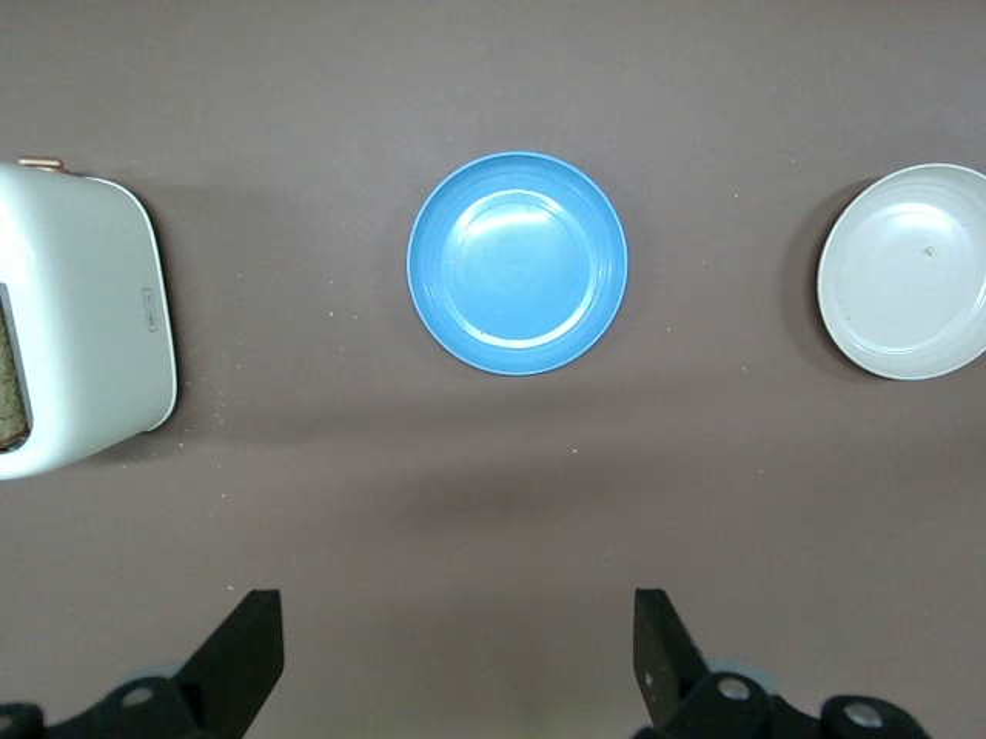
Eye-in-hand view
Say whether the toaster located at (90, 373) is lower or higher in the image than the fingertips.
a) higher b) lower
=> a
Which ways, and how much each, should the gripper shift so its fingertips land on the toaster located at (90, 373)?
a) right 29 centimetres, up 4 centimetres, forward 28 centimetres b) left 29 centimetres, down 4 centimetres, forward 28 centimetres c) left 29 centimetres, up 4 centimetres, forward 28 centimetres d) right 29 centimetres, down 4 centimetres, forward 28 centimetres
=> c
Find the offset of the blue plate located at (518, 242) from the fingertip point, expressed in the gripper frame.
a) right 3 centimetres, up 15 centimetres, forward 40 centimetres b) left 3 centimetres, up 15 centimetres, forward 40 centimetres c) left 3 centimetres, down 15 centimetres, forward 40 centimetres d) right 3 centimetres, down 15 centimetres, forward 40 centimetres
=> a
